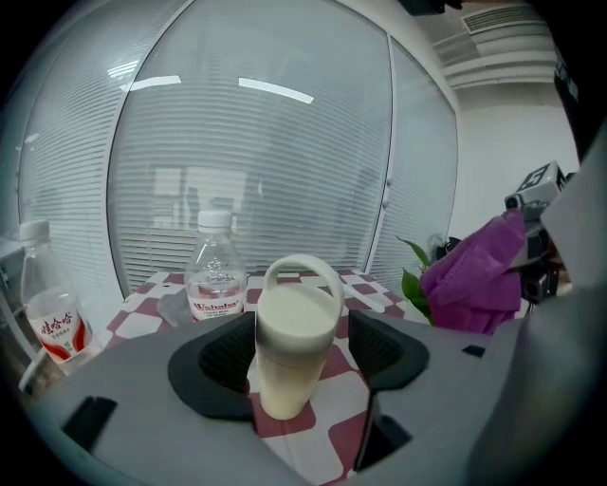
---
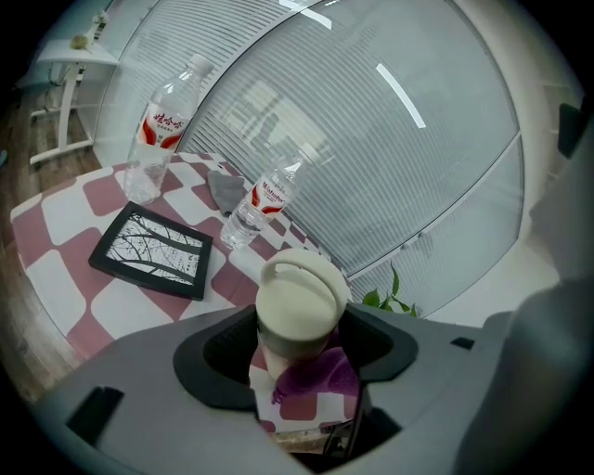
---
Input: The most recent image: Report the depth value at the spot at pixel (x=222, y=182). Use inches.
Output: Depth: 13.1 inches.
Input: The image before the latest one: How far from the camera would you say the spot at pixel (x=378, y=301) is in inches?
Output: Around 16.1 inches.
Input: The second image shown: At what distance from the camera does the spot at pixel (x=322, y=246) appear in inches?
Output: Estimated at 26.6 inches.
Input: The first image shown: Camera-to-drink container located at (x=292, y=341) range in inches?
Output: The depth is 2.6 inches.
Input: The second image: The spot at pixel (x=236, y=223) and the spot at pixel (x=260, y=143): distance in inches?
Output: Somewhere around 16.1 inches.
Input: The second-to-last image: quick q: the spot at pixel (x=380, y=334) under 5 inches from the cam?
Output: Yes
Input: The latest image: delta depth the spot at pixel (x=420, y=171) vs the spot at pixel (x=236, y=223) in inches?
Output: It's 8.8 inches farther away.
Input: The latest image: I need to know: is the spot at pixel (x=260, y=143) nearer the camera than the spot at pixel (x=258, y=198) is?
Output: No
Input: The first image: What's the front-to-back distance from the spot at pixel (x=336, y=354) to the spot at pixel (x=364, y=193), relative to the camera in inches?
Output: By about 14.1 inches.
